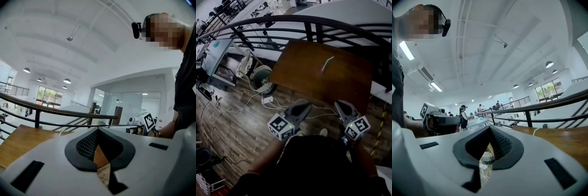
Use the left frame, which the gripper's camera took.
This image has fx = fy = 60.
**I'd like the distance from the camera to the spot at (119,121). Measure in feet.**
4.8 feet

**I'd like the distance from the camera to the spot at (138,66). Measure in feet.**
3.9 feet

**I'd like the distance from the camera to the spot at (88,103). Measure in feet.**
11.7 feet

**I'd like the distance from the camera to the spot at (111,121). Measure in feet.**
4.5 feet

**I'd like the distance from the camera to the spot at (86,98). Measure in feet.**
12.2 feet

**I'd like the distance from the camera to the spot at (57,82). Measure in feet.**
17.2 feet

